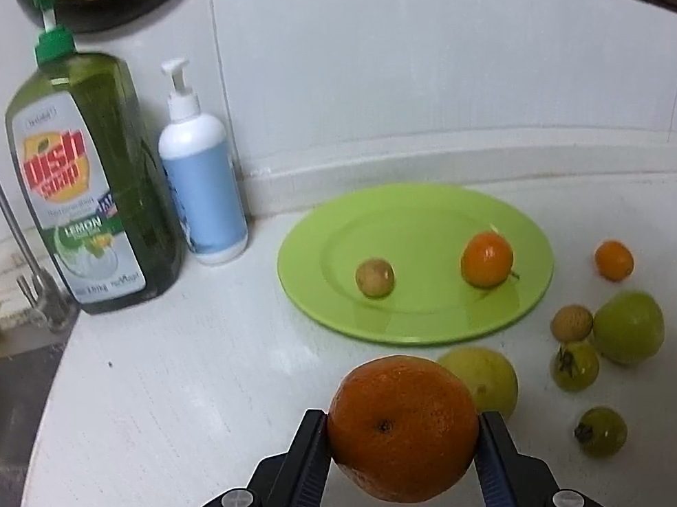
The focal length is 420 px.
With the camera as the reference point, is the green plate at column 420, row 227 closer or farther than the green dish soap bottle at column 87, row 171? farther
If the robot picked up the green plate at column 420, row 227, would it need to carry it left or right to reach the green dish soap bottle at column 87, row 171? left
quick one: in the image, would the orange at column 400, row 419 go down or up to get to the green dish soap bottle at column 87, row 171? up
